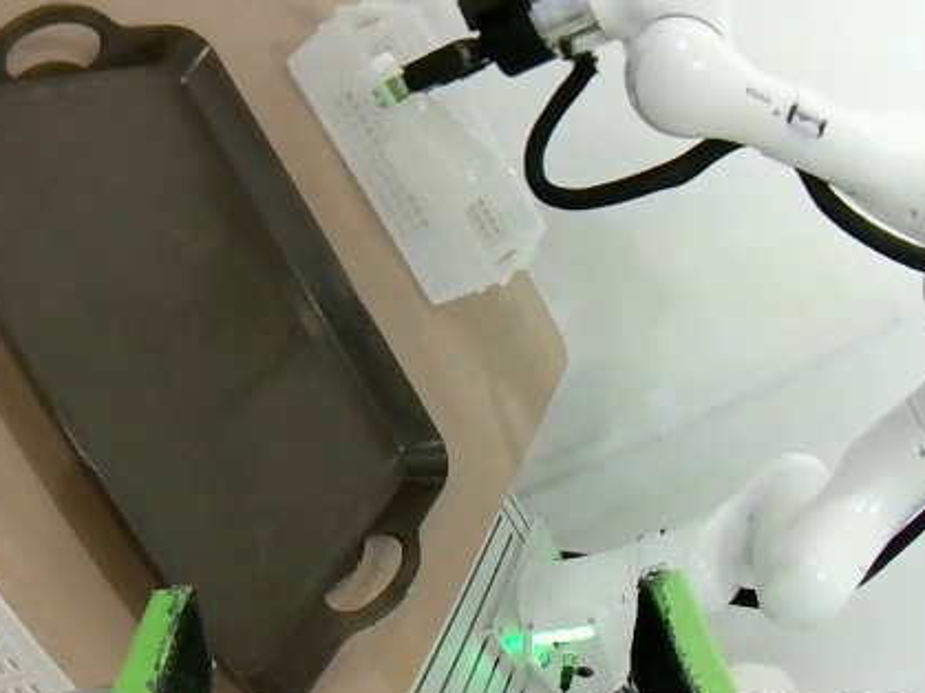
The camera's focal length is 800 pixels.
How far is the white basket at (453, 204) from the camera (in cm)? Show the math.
Physical size ≈ 27.9 cm
Edge pixels: (338, 12), (502, 282)
Size in pixels = √((502 - 338)² + (282 - 12)²) = 316 px
Distance = focal length · physical size / size in pixels = 800 · 27.9 / 316 = 70.6 cm
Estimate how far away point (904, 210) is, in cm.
55.4
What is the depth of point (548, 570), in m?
0.946
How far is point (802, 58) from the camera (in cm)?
118.9
